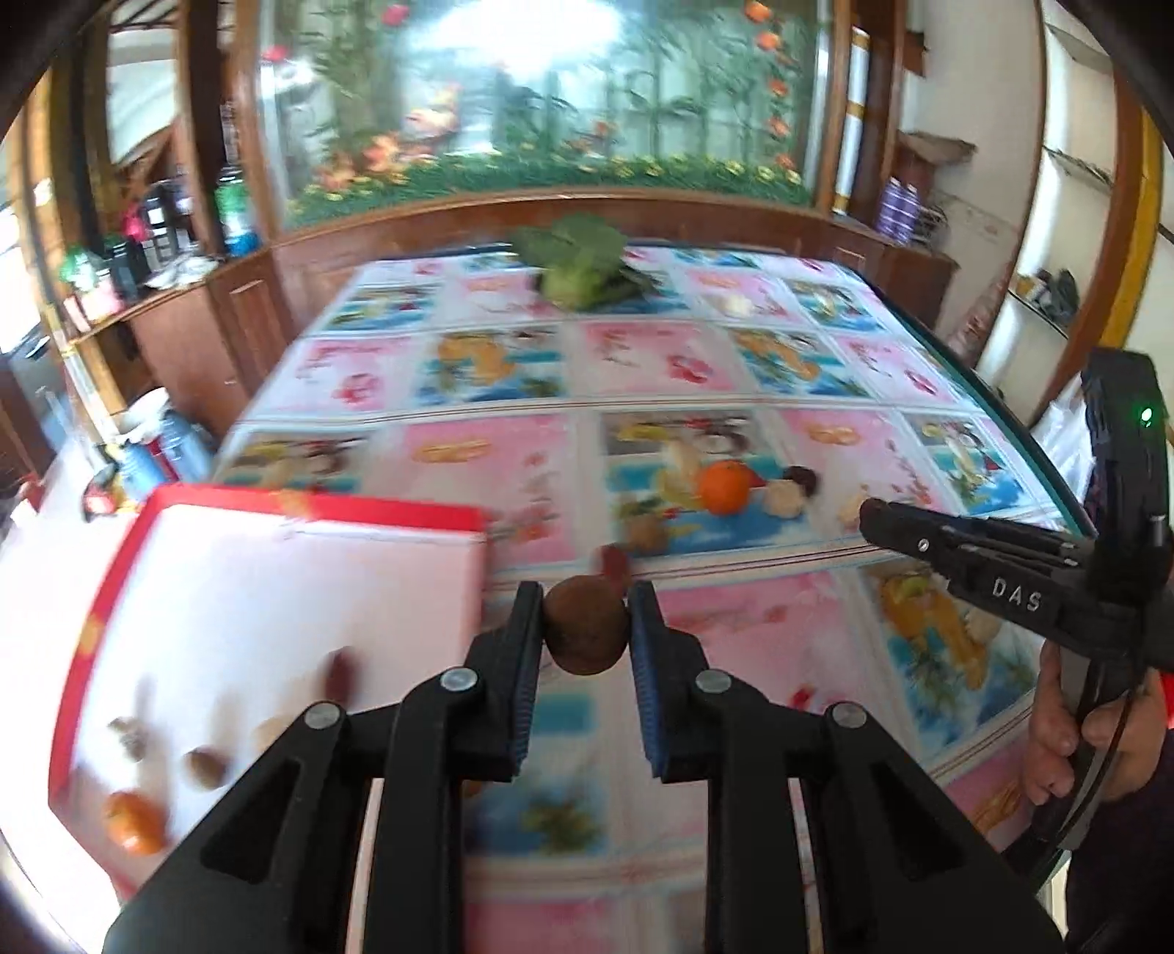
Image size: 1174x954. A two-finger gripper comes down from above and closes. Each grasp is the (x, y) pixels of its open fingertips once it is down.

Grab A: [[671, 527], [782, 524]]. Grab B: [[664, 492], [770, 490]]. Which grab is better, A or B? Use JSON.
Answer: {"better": "B", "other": "slips"}

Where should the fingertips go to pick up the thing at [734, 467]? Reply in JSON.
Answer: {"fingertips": [[679, 493], [760, 498]]}

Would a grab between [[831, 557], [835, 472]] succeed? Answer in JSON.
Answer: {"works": false, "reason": "misses"}

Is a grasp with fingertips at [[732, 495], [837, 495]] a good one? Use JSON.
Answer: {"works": false, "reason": "blocked"}

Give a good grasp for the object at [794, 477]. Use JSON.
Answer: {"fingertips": [[759, 475], [817, 514]]}

